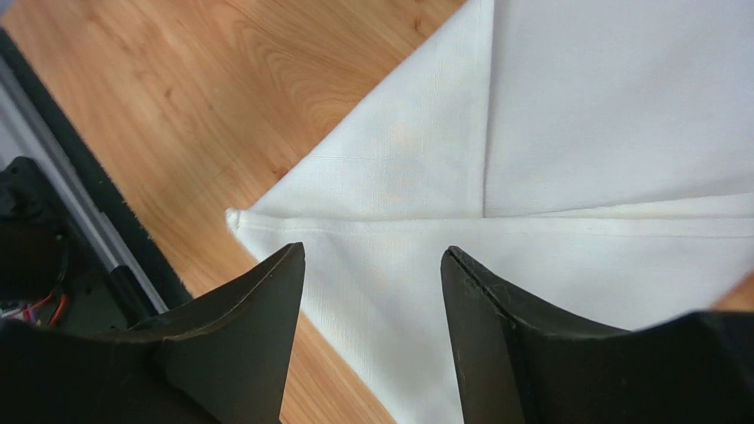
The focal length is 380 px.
The axial distance from the jaws to the napkin at 575,133 is 3.9 in.
Lining my fingers up with the napkin at 575,133 takes a sideways move of 4.8 in right.
